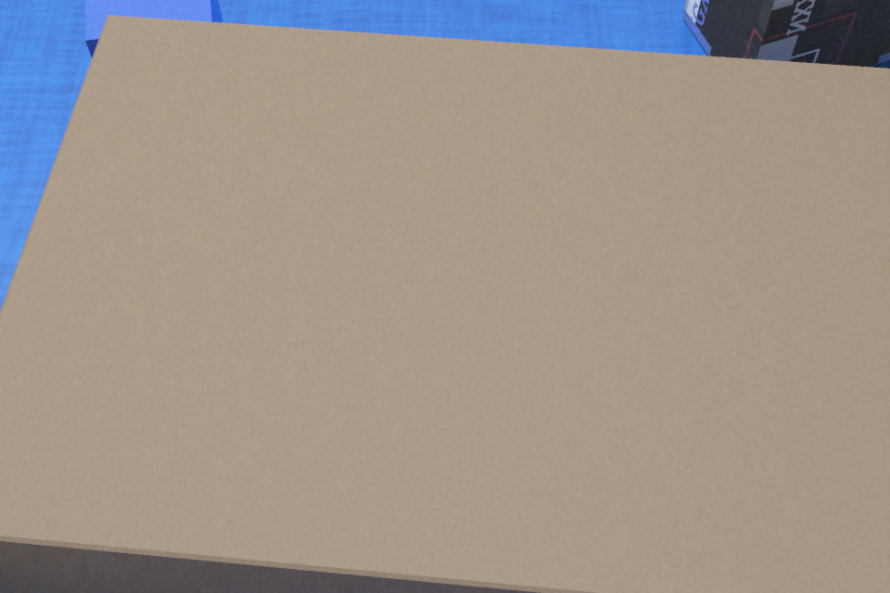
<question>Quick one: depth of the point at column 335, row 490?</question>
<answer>23.2 cm</answer>
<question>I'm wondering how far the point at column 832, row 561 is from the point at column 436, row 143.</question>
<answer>13.0 cm</answer>
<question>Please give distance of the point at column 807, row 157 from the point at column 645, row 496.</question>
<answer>9.9 cm</answer>
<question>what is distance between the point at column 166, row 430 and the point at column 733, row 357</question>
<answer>12.0 cm</answer>
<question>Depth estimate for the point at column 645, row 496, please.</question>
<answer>23.1 cm</answer>
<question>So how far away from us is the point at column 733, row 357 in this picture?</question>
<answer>24.8 cm</answer>
